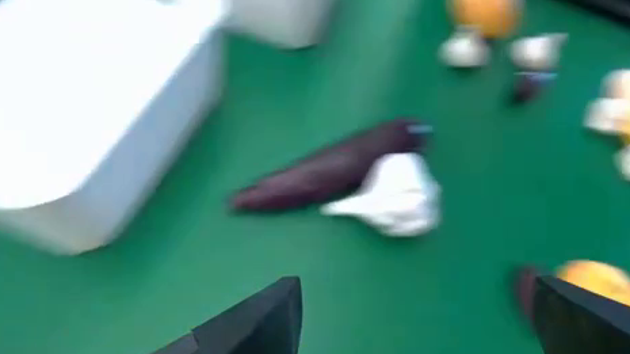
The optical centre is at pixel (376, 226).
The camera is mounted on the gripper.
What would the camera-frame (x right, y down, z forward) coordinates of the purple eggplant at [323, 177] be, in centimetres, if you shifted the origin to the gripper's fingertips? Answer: (-5.0, -5.6, 21.8)
